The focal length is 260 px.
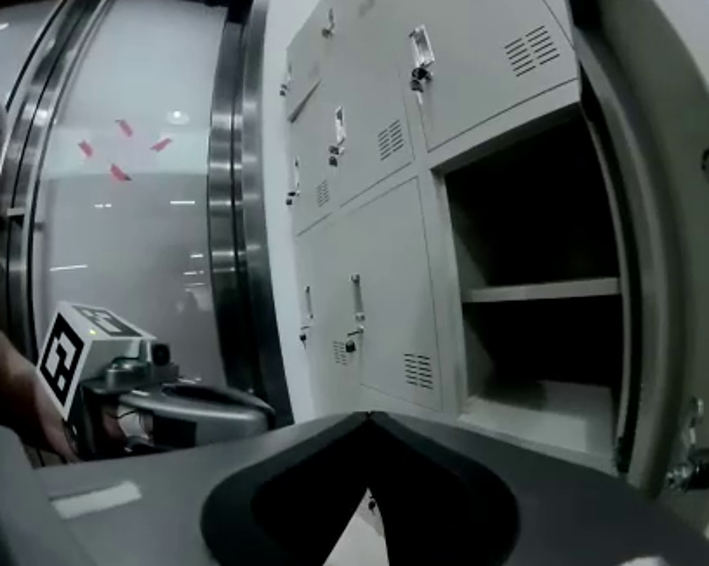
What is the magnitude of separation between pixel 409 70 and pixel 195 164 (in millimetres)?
883

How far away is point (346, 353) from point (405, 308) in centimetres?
25.6

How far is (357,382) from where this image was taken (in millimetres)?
624

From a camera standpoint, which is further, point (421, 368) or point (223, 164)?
point (223, 164)

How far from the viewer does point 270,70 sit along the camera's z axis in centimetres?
95.5

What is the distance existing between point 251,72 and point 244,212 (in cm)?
64.9

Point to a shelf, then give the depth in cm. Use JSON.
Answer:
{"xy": [541, 292], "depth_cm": 31.2}

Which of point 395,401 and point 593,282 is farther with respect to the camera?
point 395,401

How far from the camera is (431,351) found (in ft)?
1.37

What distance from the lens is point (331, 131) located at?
0.67m

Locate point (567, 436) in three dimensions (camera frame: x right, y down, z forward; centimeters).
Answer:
(27.6, 20.1, 24.8)

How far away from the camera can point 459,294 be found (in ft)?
1.29

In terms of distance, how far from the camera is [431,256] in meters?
0.41

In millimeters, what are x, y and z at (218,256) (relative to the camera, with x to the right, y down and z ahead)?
(-511, -103, 934)

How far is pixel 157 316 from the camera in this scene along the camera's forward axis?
2.722ft

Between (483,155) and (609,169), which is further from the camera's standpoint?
(483,155)

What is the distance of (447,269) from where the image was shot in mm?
387

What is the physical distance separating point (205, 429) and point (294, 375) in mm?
768
